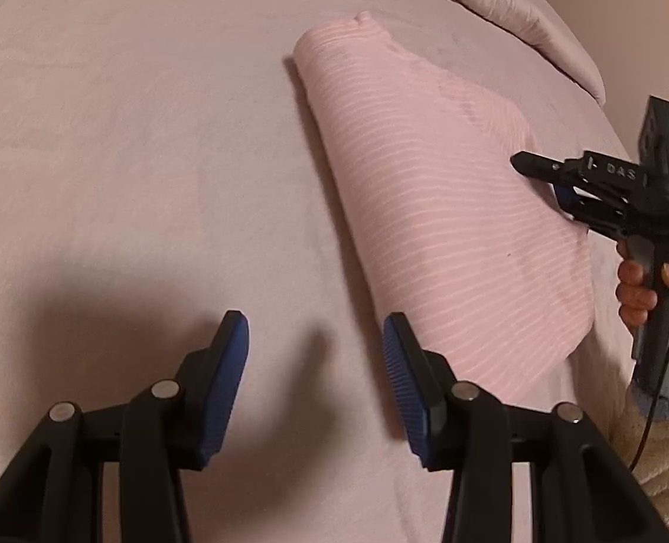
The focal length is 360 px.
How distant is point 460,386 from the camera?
83mm

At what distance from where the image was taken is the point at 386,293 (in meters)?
0.152

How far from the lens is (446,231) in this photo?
15.7cm

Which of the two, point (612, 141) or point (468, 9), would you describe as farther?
point (612, 141)

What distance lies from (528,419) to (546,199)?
0.219 m

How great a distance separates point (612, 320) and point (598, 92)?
670 millimetres

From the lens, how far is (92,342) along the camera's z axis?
0.107 metres

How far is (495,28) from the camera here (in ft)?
1.485

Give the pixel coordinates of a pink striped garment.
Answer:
(432, 199)

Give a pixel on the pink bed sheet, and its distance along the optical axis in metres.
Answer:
(84,140), 0.127 metres

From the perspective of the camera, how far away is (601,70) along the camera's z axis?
0.831 metres

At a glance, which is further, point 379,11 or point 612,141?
point 612,141

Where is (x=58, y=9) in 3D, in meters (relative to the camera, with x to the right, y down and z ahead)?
(-0.181, -0.165, 0.135)

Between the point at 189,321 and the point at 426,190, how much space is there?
0.375 feet

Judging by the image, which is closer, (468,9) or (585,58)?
(468,9)

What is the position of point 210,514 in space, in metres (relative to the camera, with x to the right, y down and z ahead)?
(-0.043, 0.090, 0.104)

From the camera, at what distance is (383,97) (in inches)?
6.77

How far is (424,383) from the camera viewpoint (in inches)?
3.35

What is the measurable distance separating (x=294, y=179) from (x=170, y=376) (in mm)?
107
